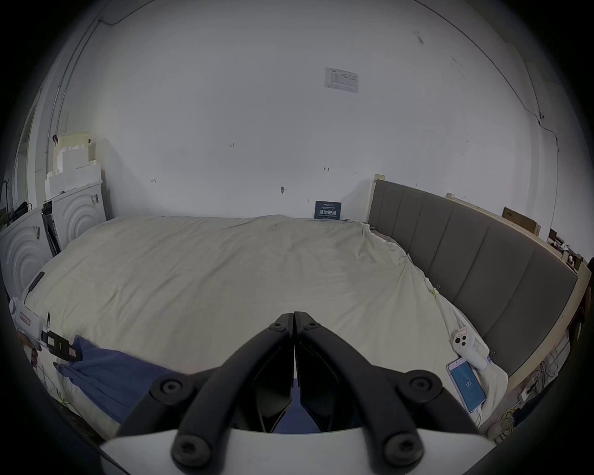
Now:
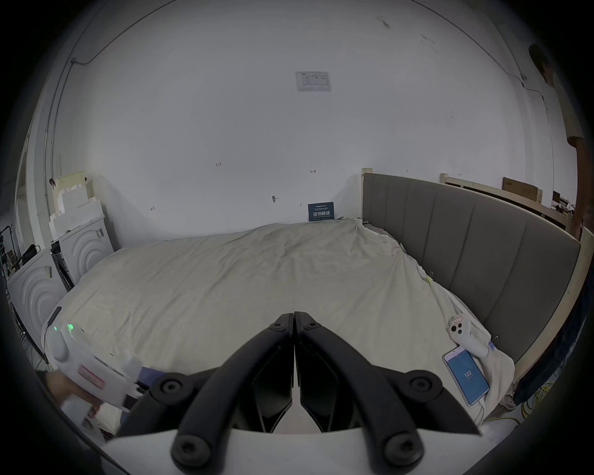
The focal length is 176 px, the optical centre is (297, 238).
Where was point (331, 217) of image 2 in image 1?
[337, 218]
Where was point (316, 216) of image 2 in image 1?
[322, 214]
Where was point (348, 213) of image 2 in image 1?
[354, 216]
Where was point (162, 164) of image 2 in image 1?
[172, 136]
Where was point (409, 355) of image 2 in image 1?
[416, 363]
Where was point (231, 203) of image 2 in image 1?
[238, 187]
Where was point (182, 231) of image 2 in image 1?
[181, 209]
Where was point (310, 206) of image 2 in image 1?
[317, 203]
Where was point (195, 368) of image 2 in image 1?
[192, 363]
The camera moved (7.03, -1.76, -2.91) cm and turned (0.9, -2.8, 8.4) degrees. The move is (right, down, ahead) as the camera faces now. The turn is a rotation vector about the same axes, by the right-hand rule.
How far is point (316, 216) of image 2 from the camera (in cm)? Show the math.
Match in image 1: (322, 214)
Lens distortion: small
With the camera's turn undone = (322, 214) rotated by (-0.9, 2.8, -8.4) degrees = (327, 213)
Shift in x = 327 − 316 = 11 px
Pixels from centre = 327 − 297 = 30 px
Depth = (focal length × move right − pixels from centre × move ahead) / shift = (176 × 7.03 − 30 × (-2.91)) / 11 = (1237.28 − (-87.3)) / 11 = 1324.58 / 11 = 120.4 cm
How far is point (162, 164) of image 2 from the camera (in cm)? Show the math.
Match in image 1: (172, 136)
Lens distortion: too large to triangulate
Depth by eye ≈ 95.4 cm
